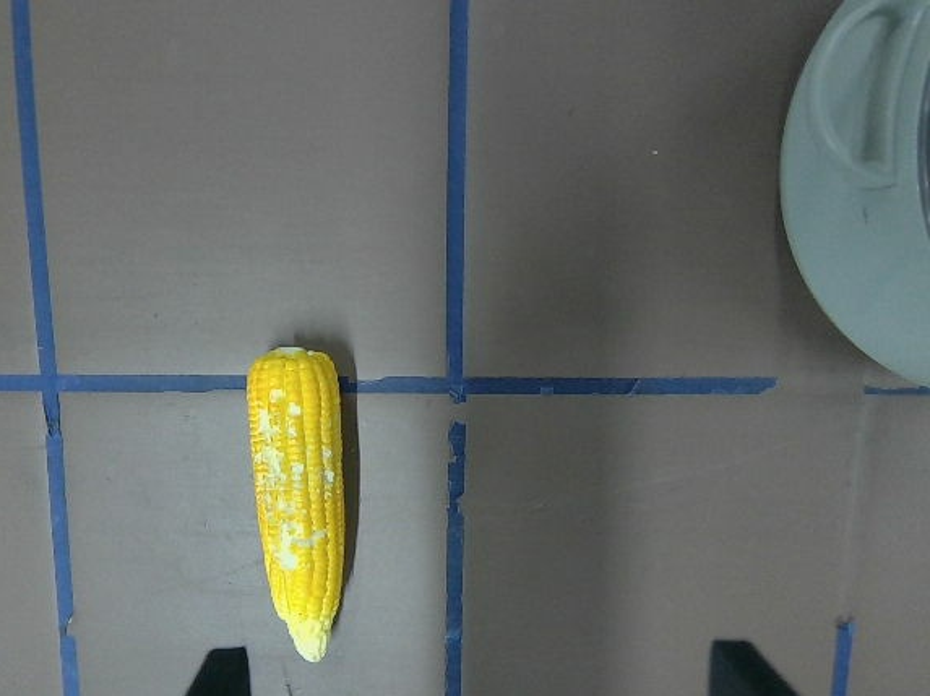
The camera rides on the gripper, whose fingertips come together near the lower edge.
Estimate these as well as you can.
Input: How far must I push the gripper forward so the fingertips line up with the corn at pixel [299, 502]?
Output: roughly 23.9cm
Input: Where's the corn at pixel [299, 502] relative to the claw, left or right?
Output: left
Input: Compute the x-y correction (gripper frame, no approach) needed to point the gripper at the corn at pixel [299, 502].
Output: left by 7.6cm and down by 2.8cm
